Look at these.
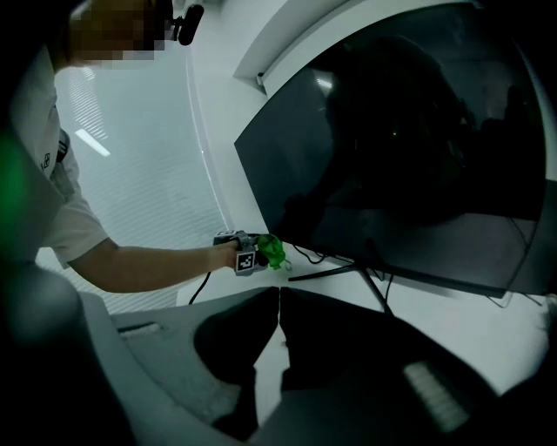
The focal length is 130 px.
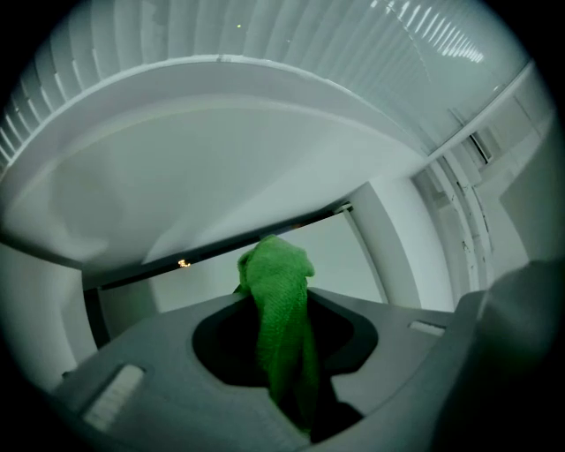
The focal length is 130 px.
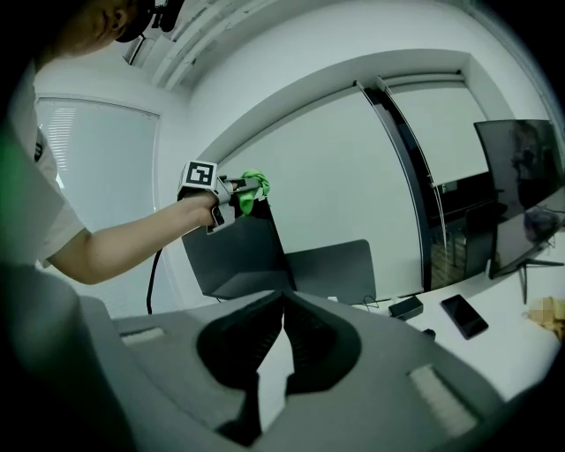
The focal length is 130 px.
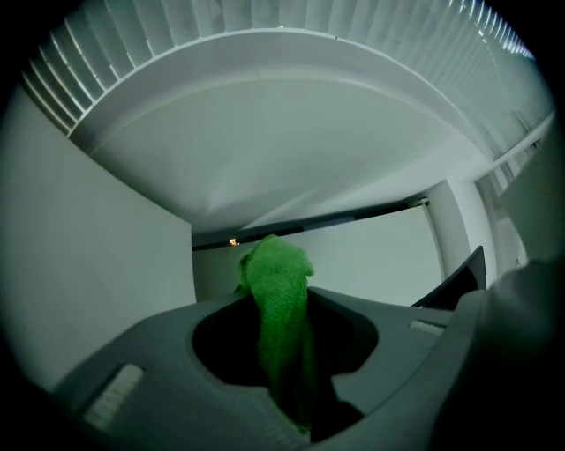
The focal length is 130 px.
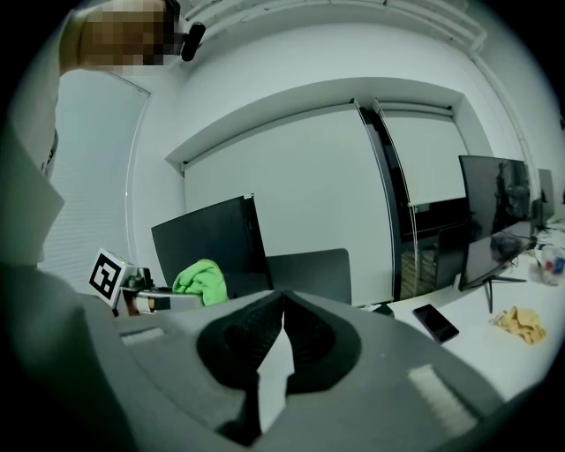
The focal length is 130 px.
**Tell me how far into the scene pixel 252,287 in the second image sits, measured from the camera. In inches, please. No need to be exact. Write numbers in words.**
three inches

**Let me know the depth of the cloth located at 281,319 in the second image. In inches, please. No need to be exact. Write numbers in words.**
three inches

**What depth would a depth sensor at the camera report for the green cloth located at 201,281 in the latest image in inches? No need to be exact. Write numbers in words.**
seven inches

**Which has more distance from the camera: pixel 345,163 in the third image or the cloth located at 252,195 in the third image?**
pixel 345,163 in the third image

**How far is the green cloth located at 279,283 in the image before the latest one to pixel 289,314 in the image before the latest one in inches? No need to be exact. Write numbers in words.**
one inch

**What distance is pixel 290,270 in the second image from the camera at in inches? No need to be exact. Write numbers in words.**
three inches

